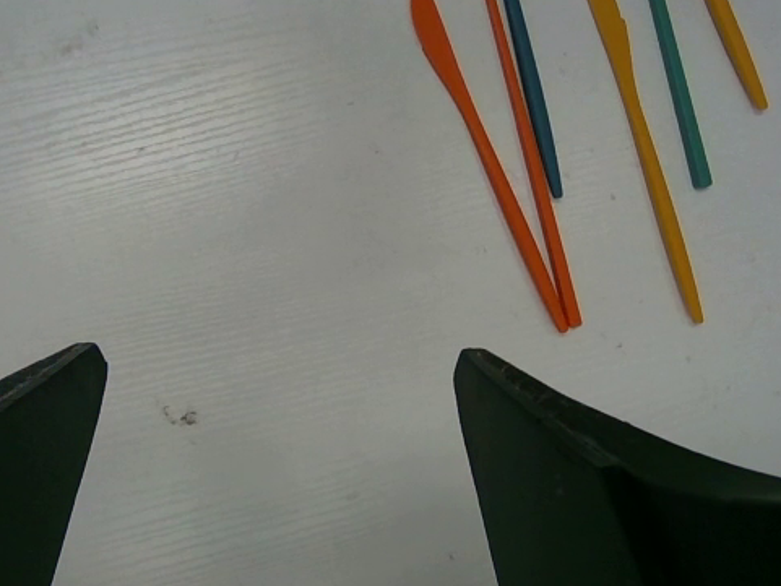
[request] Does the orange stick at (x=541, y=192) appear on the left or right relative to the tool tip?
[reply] Right.
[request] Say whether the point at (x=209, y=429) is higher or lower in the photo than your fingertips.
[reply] Lower.
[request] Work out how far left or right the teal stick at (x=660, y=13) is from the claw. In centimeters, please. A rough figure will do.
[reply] 18 centimetres right.
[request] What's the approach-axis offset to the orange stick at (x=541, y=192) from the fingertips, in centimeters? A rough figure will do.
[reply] 15 centimetres.
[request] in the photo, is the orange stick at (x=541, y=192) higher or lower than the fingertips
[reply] Higher.
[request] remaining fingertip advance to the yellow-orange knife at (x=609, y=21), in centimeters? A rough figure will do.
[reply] 21 centimetres.
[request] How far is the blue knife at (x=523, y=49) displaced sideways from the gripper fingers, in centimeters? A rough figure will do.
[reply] 11 centimetres right.
